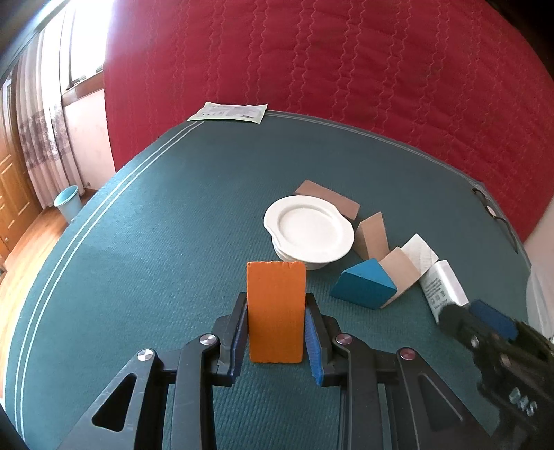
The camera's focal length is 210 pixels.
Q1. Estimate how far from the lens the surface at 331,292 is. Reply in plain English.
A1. The z-distance from the camera to the surface at 331,292 is 5.4 in.

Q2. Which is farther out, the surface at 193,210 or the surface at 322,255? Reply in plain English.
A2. Of the surface at 193,210 and the surface at 322,255, the one sitting further away is the surface at 193,210.

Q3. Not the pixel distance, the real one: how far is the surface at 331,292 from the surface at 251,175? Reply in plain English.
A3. The real-world distance between the surface at 331,292 and the surface at 251,175 is approximately 6.1 in.

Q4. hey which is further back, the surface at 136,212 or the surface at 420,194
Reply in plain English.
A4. Seen from the camera, of the surface at 136,212 and the surface at 420,194 the further one is the surface at 420,194.

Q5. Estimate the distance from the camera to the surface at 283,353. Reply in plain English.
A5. The surface at 283,353 appears at a camera distance of 4.2 in.

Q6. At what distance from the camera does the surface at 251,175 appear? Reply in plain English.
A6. As far as I can tell, the surface at 251,175 is 8.9 in from the camera.

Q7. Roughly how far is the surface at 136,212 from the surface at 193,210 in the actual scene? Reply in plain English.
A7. Measured in 3D, the distance from the surface at 136,212 to the surface at 193,210 is 2.4 in.

